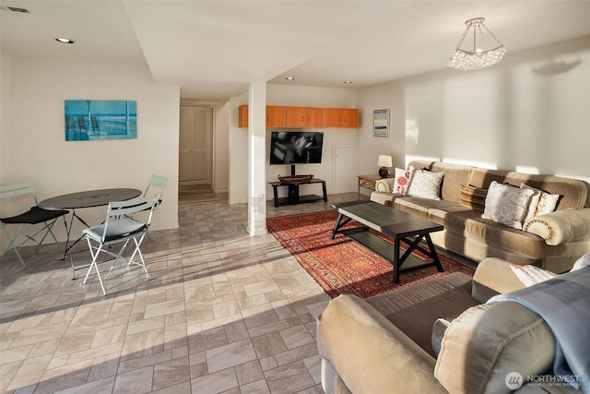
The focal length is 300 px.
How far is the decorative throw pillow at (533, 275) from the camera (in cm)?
157.3
